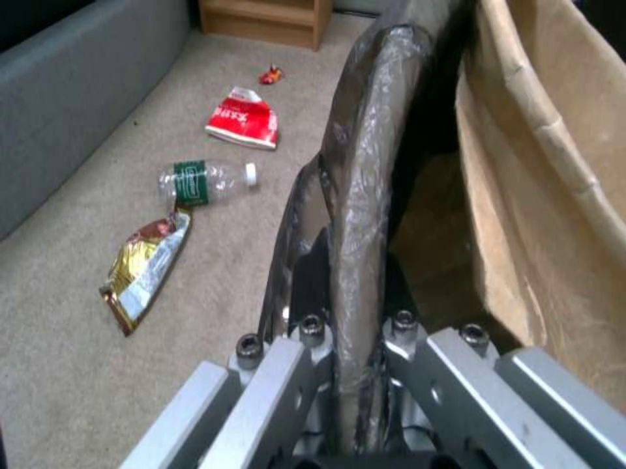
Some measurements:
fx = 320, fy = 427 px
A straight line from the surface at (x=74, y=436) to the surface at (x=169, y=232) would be 25.2cm long.
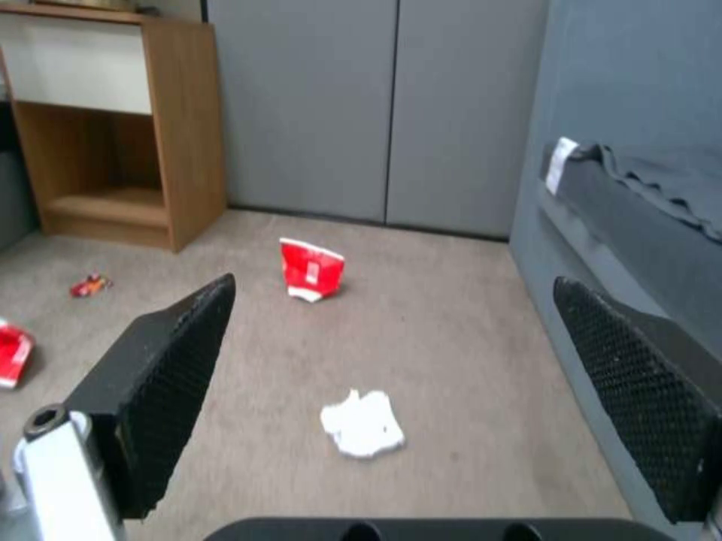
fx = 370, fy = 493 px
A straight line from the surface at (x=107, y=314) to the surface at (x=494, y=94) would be 109.4cm long.
